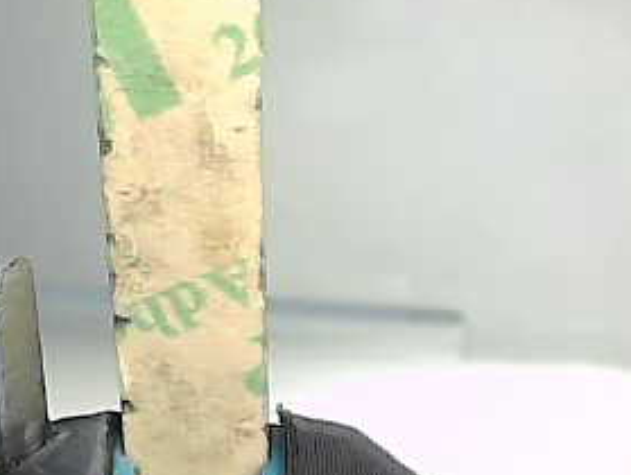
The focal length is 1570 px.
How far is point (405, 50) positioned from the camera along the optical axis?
0.952 feet

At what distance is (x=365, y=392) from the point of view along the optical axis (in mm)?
330

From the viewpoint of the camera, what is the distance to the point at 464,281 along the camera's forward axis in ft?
0.94

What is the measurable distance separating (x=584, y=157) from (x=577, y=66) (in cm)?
1.7

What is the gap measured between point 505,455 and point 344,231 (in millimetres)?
75

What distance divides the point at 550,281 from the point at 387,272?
0.03 metres

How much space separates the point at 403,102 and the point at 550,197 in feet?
0.11

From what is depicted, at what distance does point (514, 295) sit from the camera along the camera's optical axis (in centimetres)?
28.8

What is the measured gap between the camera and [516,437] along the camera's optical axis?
33.2 cm

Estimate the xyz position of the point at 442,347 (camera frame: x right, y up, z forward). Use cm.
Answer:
(2.2, -1.9, 27.6)

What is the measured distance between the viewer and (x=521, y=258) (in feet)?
0.95

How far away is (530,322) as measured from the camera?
0.946ft

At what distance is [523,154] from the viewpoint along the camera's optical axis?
0.953ft

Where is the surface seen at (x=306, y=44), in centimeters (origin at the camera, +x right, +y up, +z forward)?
(-0.2, 3.6, 28.9)

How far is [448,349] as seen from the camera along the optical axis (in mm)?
276

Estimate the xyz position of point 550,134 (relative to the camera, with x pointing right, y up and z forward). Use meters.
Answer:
(0.044, 0.019, 0.291)

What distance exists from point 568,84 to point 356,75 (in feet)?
0.13
